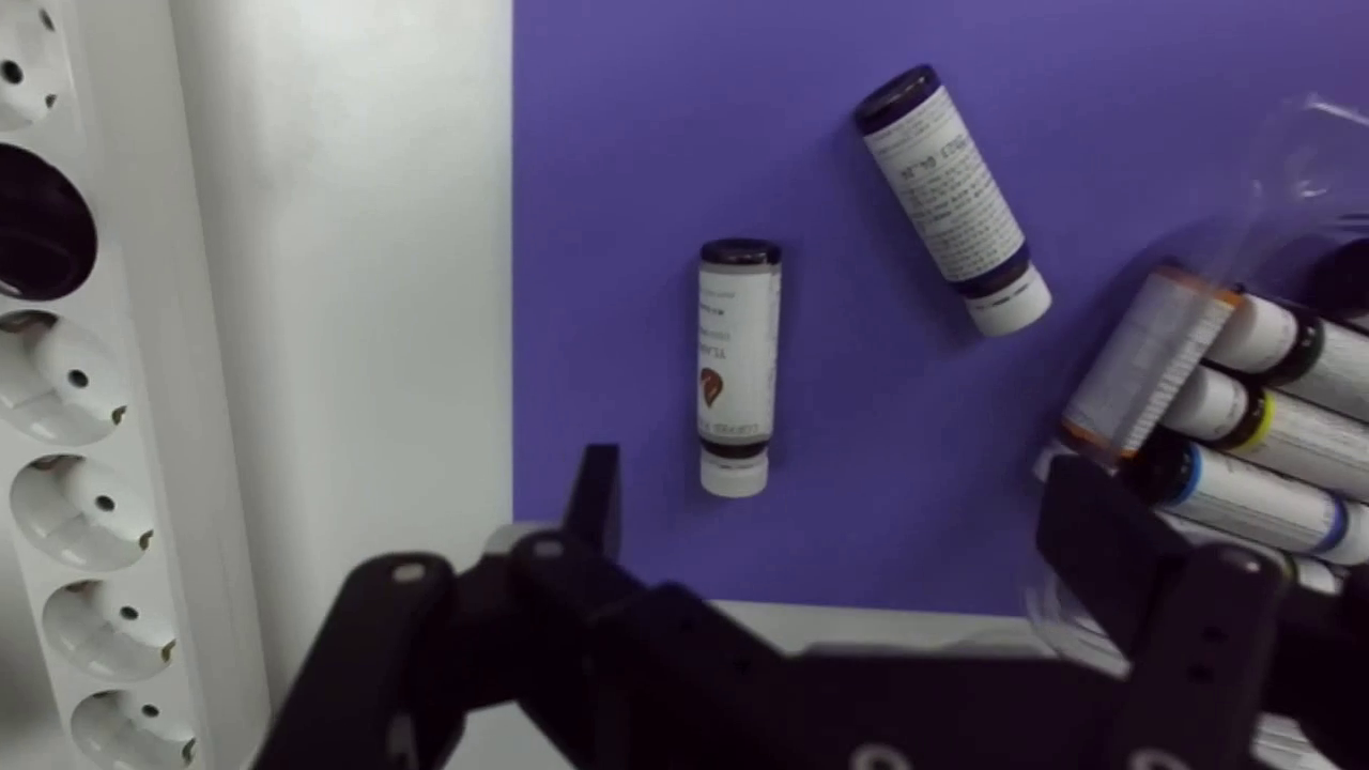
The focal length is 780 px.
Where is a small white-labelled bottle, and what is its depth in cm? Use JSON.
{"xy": [738, 358], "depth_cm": 23.5}
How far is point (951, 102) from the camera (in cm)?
22.4
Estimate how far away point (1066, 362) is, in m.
0.26
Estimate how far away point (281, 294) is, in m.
0.24
